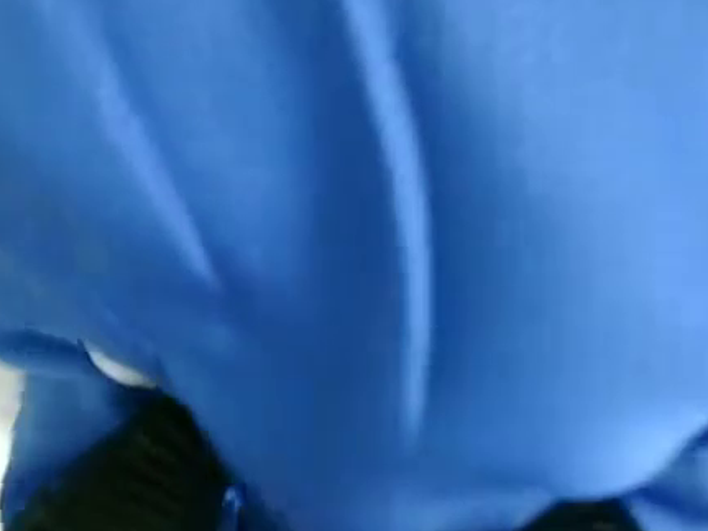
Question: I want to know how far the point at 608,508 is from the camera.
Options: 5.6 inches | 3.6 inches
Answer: 3.6 inches

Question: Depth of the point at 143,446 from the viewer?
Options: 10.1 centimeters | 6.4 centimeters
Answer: 10.1 centimeters

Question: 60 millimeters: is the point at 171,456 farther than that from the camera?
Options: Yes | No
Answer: Yes

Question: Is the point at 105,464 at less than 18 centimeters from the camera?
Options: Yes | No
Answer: Yes

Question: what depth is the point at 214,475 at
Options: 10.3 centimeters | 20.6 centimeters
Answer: 10.3 centimeters

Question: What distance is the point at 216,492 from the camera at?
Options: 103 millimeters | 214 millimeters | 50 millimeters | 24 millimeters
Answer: 103 millimeters

